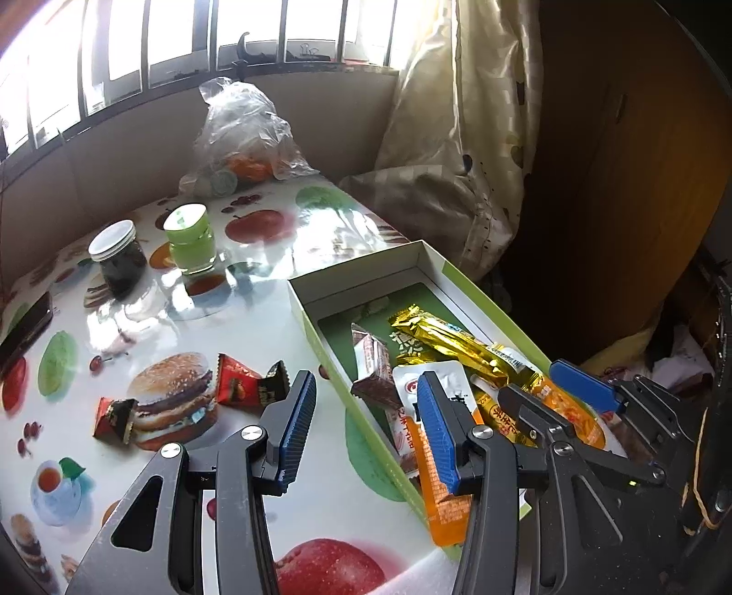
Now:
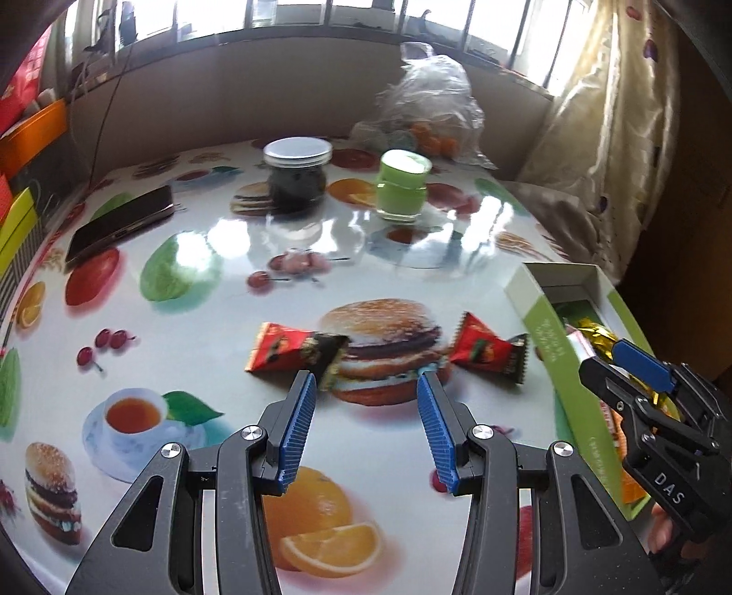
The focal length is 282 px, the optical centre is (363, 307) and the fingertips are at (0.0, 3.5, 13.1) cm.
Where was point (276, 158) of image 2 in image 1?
[95, 255]
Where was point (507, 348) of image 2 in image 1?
[253, 383]
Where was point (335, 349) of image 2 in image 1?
[128, 411]
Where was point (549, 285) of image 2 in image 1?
[336, 291]
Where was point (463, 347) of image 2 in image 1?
[223, 388]
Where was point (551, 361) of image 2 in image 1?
[332, 379]
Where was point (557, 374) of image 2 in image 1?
[342, 392]
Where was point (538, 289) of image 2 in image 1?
[300, 306]
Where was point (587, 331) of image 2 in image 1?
[403, 326]
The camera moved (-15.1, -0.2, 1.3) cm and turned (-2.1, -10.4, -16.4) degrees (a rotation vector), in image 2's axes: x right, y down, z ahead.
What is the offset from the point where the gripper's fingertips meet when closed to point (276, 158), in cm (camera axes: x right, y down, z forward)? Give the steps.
Same point in image 1: (95, 255)
Lens distortion: too large to triangulate
Depth ≈ 23.7 cm
Right of the camera ≈ -8.5 cm
Down from the camera ≈ -14.5 cm
From the fingertips = (right, down, depth) - fingertips = (-8.5, -14.5, 23.7) - (0.0, 3.5, 13.1) = (-8.5, -18.0, 10.6) cm
Between the fingers? no
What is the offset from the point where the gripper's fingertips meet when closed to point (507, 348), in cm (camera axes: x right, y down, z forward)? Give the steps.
Same point in image 1: (253, 383)
Lens distortion: too large to triangulate
Depth ≈ 17.5 cm
Right of the camera ≈ 10.0 cm
Down from the camera ≈ 2.8 cm
From the fingertips = (right, down, depth) - fingertips = (10.0, 2.8, 17.5) - (0.0, 3.5, 13.1) = (10.0, -0.7, 4.4) cm
Between the fingers? no
